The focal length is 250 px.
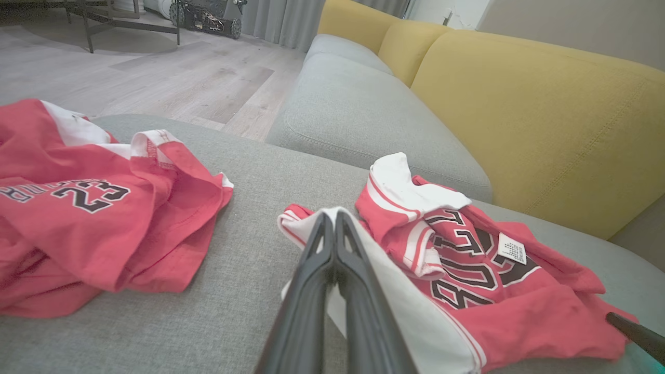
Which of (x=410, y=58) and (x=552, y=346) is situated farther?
(x=410, y=58)

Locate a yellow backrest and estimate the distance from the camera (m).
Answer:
(546, 104), 0.582 m

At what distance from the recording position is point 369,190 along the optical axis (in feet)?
0.969

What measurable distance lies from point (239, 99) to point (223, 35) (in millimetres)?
1811

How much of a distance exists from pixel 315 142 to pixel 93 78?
1324 millimetres

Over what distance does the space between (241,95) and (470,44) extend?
1.192 metres

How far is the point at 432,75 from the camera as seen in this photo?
121.3cm

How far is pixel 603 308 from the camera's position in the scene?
26.0cm

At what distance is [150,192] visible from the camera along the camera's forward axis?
175 millimetres

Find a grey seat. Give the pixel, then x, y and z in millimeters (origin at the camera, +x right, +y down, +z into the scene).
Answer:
[363,119], at (74, -192, 617)

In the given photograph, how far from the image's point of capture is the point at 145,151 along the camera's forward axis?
194mm

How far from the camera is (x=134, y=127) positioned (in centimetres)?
32.1

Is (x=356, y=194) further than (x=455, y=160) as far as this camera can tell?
No

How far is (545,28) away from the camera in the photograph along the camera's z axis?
1.007 meters

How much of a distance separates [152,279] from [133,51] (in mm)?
2050

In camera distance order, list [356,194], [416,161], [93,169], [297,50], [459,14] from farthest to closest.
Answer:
[297,50], [459,14], [416,161], [356,194], [93,169]

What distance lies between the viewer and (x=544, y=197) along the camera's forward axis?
56.3 centimetres

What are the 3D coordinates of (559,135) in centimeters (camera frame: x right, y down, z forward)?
(49.2, -13.6, 53.3)

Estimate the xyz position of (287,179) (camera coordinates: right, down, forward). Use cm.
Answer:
(-5.5, -2.3, 30.4)
